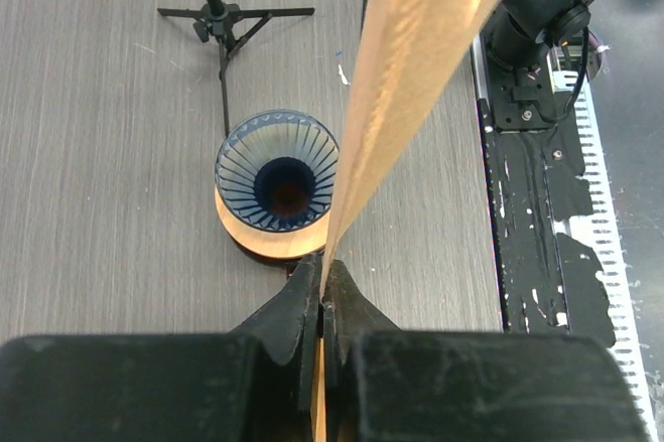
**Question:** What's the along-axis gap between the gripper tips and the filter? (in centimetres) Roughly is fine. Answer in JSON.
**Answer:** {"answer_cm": 20}

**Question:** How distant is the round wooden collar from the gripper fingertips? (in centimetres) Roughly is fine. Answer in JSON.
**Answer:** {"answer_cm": 22}

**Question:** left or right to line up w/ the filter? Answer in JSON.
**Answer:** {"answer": "left"}

